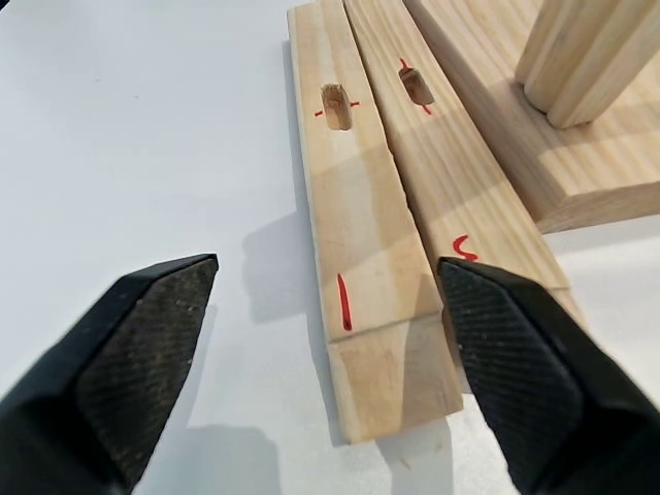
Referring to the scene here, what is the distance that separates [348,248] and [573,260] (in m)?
0.090

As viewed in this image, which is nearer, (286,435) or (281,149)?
(286,435)

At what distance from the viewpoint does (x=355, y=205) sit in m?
0.110

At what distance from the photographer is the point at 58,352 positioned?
5.3 centimetres

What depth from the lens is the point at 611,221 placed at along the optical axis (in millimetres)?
128

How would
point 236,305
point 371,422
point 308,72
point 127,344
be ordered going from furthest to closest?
point 308,72, point 236,305, point 371,422, point 127,344

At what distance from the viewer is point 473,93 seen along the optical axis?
0.149 meters

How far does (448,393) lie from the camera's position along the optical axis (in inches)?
3.54

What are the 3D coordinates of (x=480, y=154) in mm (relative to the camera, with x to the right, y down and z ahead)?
(63, -41, 129)

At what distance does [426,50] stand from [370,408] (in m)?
0.175

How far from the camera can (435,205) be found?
0.119 metres

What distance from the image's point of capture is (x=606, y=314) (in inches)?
4.34

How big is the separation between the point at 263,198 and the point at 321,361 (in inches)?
3.13

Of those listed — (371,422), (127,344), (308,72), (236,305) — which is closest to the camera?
(127,344)

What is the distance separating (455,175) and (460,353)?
0.241ft

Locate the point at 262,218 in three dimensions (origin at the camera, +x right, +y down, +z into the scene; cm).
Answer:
(-2.9, -1.7, 14.0)

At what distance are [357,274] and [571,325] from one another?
0.053m

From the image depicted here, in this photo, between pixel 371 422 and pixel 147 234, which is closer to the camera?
pixel 371 422

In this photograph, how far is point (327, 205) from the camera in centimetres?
11.1

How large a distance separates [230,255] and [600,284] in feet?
0.467

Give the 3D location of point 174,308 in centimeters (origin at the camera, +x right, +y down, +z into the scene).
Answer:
(-3.7, 1.3, 7.5)

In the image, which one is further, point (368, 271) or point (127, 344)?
point (368, 271)

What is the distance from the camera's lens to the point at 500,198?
11.8cm
